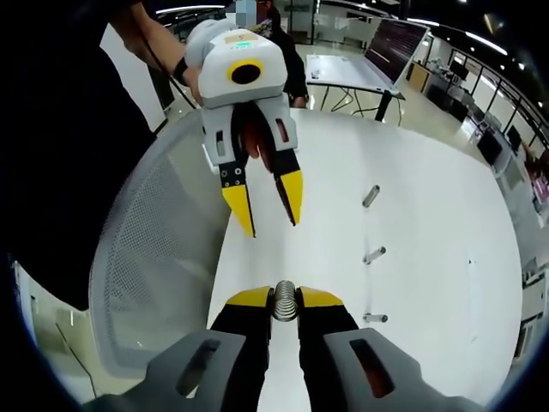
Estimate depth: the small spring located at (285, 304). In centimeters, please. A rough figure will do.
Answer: 10 centimeters
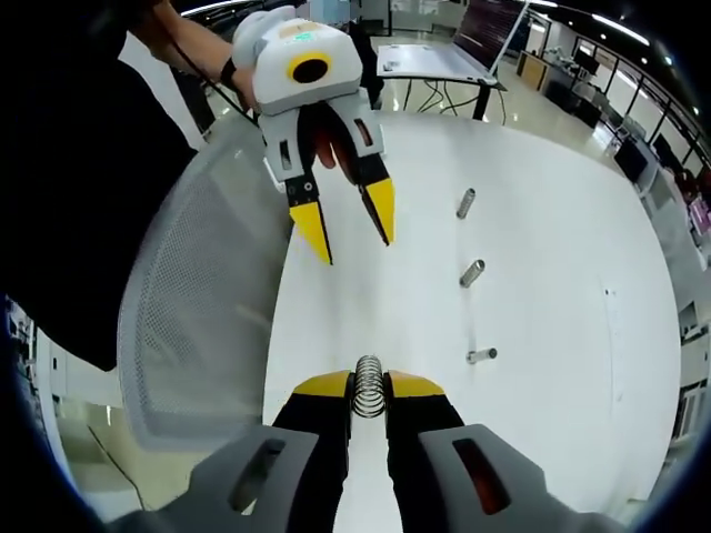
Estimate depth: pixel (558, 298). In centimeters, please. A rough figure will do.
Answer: 28 centimeters
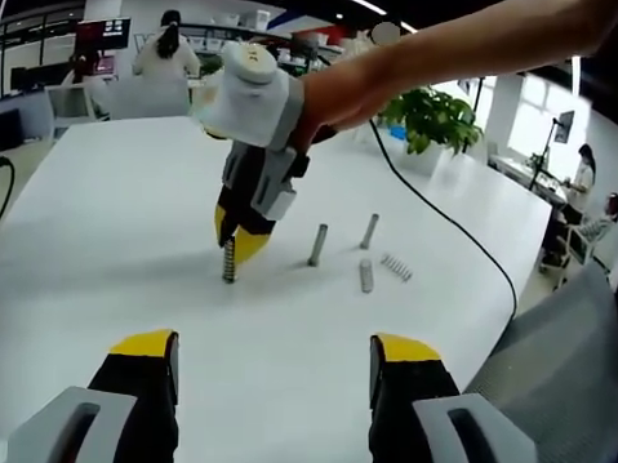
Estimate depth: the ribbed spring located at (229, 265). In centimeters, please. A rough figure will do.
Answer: 28 centimeters
